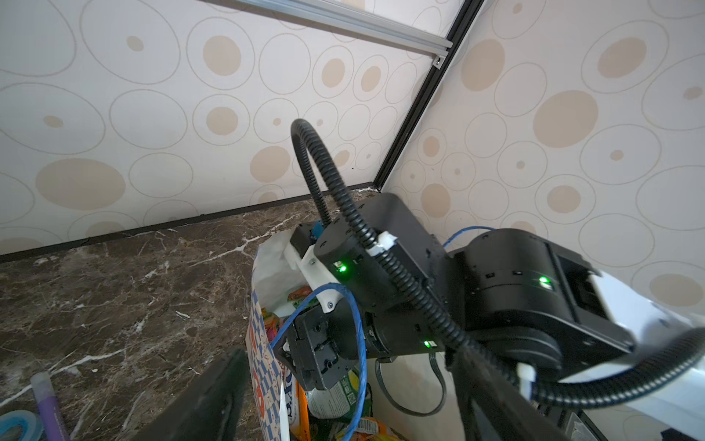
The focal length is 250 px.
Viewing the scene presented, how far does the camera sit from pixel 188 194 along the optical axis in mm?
550

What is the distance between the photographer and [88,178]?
42.2cm

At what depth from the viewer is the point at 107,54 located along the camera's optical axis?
33.3cm

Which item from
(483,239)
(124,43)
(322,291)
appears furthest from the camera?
(124,43)

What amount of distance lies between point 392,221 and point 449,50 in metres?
0.70

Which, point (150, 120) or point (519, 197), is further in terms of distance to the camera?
point (519, 197)

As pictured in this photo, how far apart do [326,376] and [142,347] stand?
1.173 ft

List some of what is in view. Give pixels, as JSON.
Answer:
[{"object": "blue cord handle", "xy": [360, 355]}]

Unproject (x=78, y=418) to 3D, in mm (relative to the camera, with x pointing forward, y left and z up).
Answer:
(323, 358, -243)

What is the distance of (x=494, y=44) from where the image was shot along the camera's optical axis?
58.6 cm

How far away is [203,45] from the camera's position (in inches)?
15.06

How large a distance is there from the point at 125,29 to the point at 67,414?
18.90 inches

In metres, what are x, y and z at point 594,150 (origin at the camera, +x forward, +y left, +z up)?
(0.493, -0.491, 0.132)

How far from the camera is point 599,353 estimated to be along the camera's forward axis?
0.412 feet

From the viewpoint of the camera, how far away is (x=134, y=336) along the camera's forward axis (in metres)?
0.40

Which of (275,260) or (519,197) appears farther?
(519,197)

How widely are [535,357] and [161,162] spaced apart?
0.60m

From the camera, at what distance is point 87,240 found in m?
0.47
